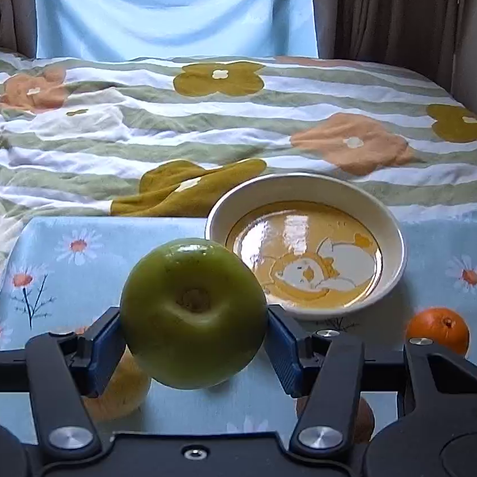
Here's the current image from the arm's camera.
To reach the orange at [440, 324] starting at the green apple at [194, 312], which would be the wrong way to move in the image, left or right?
left
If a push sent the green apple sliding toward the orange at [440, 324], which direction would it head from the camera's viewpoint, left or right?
right
